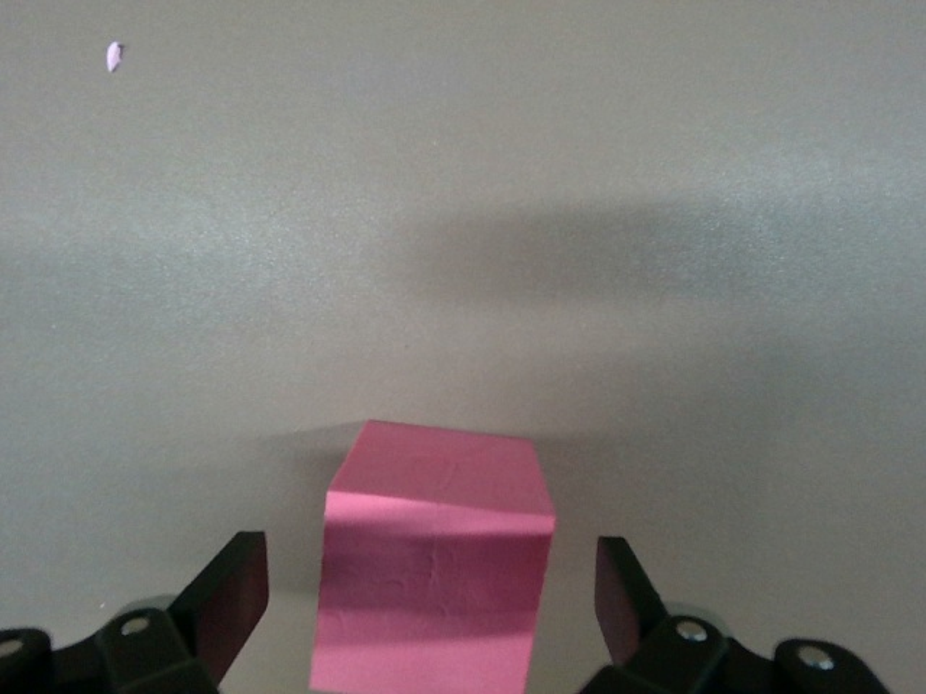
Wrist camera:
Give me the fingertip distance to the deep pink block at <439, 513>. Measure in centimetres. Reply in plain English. Right now, the deep pink block at <439, 513> is 2.8 centimetres from the gripper tips.
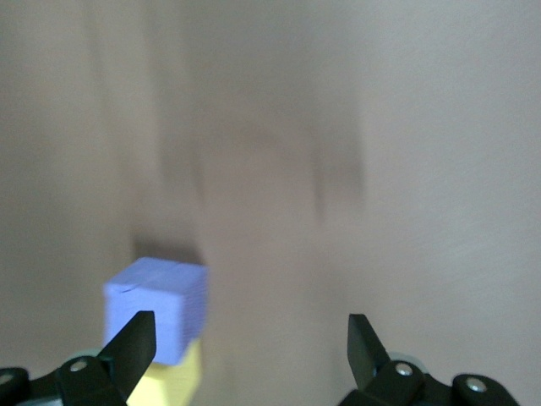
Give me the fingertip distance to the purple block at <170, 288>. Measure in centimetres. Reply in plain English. Right now, the purple block at <170, 288> is 10.5 centimetres from the gripper tips.
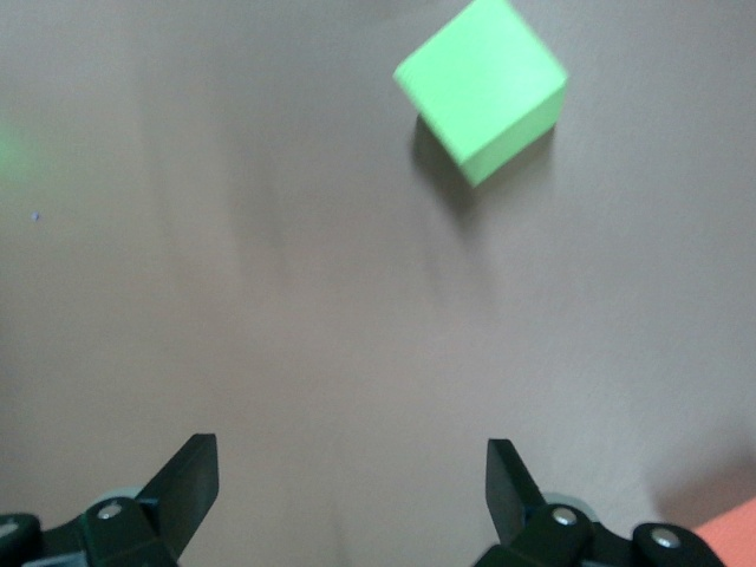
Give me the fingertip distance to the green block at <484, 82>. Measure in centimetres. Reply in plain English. Right now, the green block at <484, 82> is 18.2 centimetres from the gripper tips.
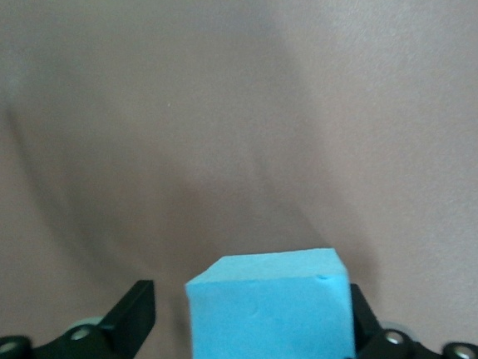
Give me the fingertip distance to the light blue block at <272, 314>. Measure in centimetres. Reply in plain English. Right now, the light blue block at <272, 314> is 4.9 centimetres from the gripper tips.
